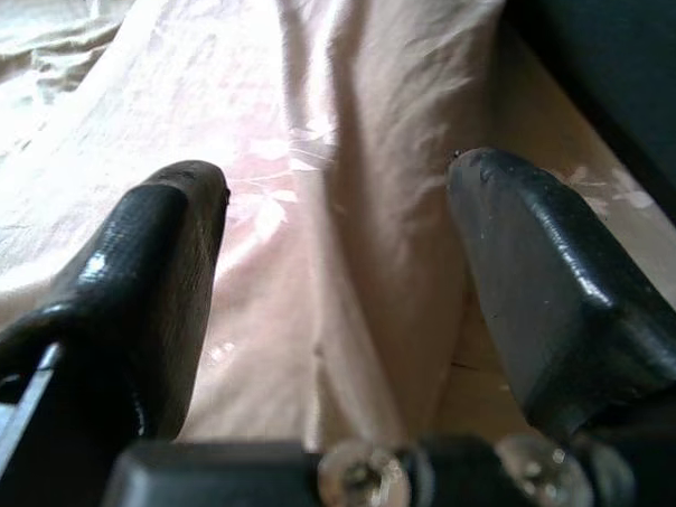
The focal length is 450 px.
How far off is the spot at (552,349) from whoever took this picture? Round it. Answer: Maybe 0.06 meters.
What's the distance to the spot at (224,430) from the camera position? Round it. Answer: 0.21 meters or so.
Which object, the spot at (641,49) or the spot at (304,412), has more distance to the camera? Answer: The spot at (641,49) is the more distant one.
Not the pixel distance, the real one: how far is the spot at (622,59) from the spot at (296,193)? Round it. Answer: It comes to 0.35 meters.
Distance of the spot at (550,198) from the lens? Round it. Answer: 0.07 meters.
